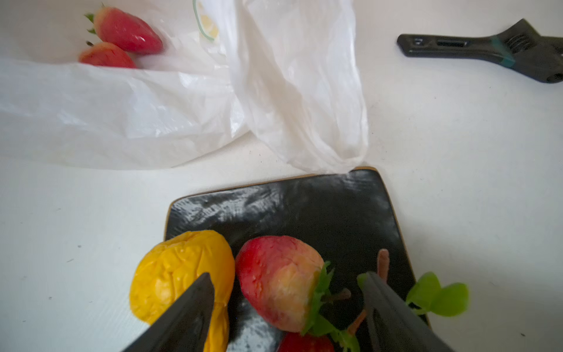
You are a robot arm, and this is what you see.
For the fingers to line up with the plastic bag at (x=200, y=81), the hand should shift 7.5 cm to the left.
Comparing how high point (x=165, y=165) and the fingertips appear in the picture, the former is higher.
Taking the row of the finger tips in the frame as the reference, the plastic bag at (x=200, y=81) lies above it.
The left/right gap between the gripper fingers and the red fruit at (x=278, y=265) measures 0.4 cm to the left.
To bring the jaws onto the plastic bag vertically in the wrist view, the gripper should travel 7.6 cm up.
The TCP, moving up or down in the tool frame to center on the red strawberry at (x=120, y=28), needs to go 12.6 cm up.
